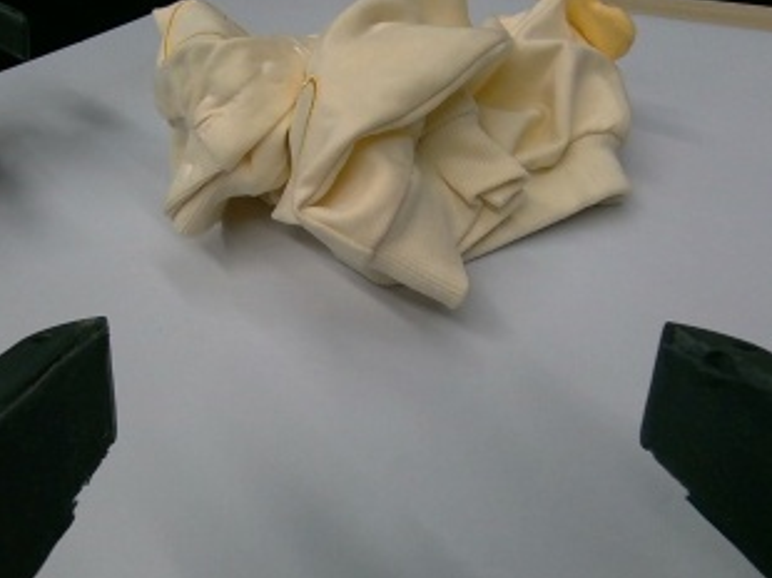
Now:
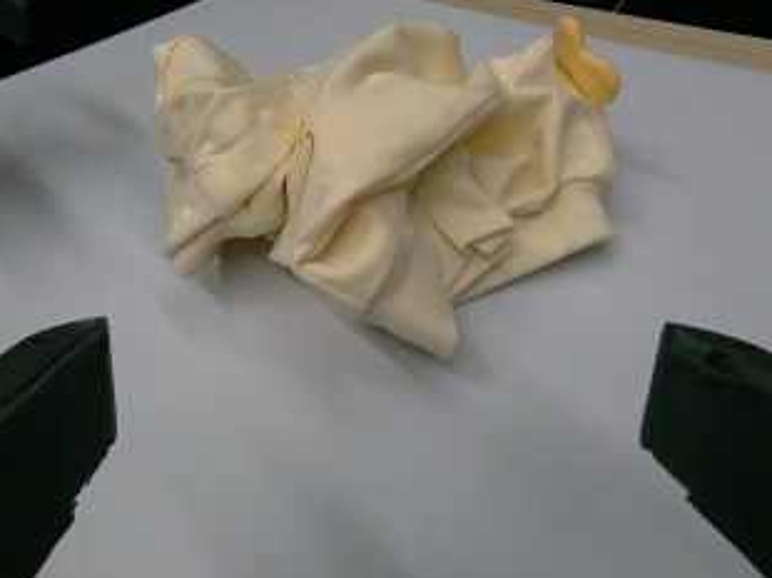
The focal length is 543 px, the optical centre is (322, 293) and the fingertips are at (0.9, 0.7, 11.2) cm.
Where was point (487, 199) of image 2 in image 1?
[497, 150]
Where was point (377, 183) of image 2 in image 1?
[381, 122]
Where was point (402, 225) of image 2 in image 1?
[408, 171]
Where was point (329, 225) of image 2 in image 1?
[332, 165]
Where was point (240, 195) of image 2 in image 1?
[241, 148]
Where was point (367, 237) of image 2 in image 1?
[371, 180]
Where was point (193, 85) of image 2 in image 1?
[194, 39]
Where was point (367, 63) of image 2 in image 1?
[371, 12]
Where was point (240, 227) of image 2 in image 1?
[242, 183]
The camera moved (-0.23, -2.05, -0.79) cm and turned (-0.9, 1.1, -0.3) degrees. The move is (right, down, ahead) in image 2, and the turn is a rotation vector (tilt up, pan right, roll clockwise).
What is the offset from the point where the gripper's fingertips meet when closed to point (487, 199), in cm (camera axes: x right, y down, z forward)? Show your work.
Same point in image 1: (497, 150)
Lens distortion: small
With the camera's turn undone = (497, 150) rotated by (0.9, -1.1, 0.3) degrees = (487, 143)
Disparity in y = 143 − 199 = -56 px
Pixels from centre = 143 − 293 = -150 px
Depth = (focal length × move down − pixels from centre × move ahead) / disparity = (543 × (-2.05) − (-150) × (-0.79)) / (-56) = (-1113.15 − 118.5) / (-56) = -1231.65 / (-56) = 22.0 cm
Right of the camera = (x − centre x) × depth / focal length = (487 − 322) × 22.0 / 543 = 6.7 cm
Down from the camera = (y − centre y) × depth / focal length = (199 − 293) × 22.0 / 543 = -3.8 cm
From the fingertips = (right, down, depth) − fingertips = (6.7, -3.8, 22.0) − (0.9, 0.7, 11.2) = (5.8, -4.5, 10.8) cm
Between the fingers? no
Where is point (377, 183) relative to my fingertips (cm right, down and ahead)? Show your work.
Same point in image 1: (381, 122)
Lens distortion: small
With the camera's turn undone = (381, 122) rotated by (0.9, -1.1, 0.3) degrees = (372, 113)
Disparity in y = 113 − 183 = -70 px
Pixels from centre = 113 − 293 = -180 px
Depth = (focal length × move down − pixels from centre × move ahead) / disparity = (543 × (-2.05) − (-180) × (-0.79)) / (-70) = (-1113.15 − 142.2) / (-70) = -1255.35 / (-70) = 17.9 cm
Right of the camera = (x − centre x) × depth / focal length = (377 − 322) × 17.9 / 543 = 1.8 cm
Down from the camera = (y − centre y) × depth / focal length = (183 − 293) × 17.9 / 543 = -3.6 cm
From the fingertips = (right, down, depth) − fingertips = (1.8, -3.6, 17.9) − (0.9, 0.7, 11.2) = (0.9, -4.3, 6.7) cm
Between the fingers? no
